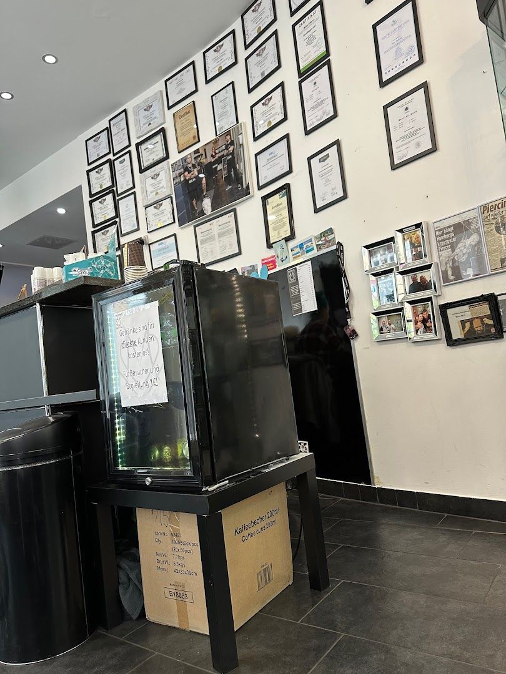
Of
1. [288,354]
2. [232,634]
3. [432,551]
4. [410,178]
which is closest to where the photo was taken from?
[232,634]

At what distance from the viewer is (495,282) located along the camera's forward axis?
2.19 m

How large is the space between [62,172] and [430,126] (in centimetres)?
396

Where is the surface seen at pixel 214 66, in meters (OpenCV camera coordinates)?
(-0.29, -2.04, 3.63)

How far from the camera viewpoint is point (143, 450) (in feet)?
5.07

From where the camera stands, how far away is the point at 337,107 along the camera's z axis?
9.29 feet

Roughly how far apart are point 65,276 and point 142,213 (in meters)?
2.41

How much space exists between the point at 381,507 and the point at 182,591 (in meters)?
1.42

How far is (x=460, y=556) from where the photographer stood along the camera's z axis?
6.19 feet

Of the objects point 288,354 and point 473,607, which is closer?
point 473,607

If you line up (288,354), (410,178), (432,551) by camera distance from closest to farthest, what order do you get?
(432,551) → (410,178) → (288,354)

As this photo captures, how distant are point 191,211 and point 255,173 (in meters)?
0.65

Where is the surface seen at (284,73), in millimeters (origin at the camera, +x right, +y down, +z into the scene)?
(205, -1711, 3141)

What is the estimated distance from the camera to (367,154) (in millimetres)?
2693

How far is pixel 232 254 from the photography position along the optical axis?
3.48 meters

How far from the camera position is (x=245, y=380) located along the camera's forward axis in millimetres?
1587

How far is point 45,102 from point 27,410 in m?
3.41

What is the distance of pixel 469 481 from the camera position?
91.0 inches

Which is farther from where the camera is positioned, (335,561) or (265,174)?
(265,174)

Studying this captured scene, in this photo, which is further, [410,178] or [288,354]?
[288,354]

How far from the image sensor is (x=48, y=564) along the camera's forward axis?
58.9 inches

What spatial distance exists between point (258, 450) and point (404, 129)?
1.89m

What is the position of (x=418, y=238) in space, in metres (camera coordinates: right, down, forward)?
(0.84, -0.50, 2.44)
